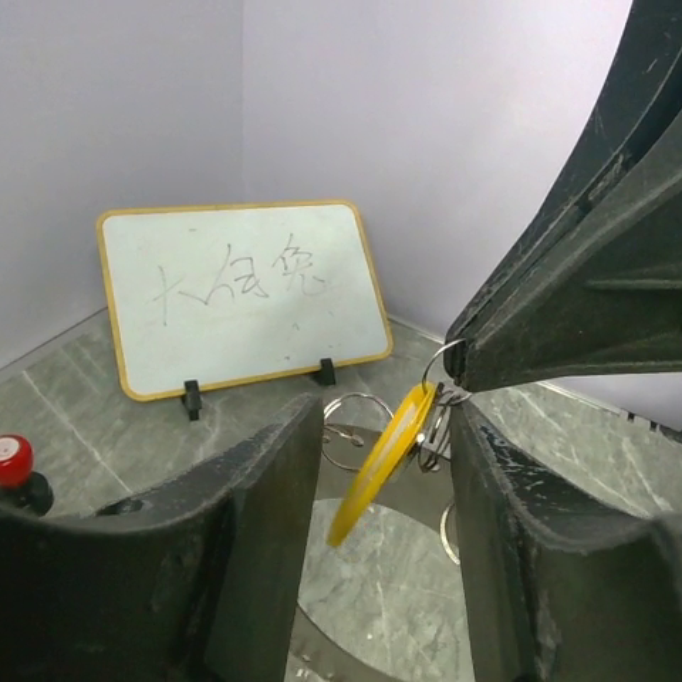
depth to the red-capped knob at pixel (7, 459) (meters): 0.42
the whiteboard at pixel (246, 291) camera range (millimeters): 628
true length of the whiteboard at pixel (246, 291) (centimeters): 30
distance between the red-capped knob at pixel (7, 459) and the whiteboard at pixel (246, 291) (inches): 11
